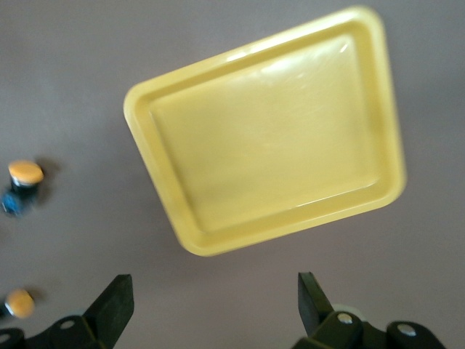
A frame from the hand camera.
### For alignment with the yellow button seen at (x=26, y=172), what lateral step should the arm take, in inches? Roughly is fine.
Left: 11 in.

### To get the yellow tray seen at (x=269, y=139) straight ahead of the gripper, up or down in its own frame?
Up.

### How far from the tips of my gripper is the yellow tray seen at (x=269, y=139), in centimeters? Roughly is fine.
27 cm.

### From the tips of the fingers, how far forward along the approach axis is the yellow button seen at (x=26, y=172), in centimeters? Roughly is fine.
23 cm.

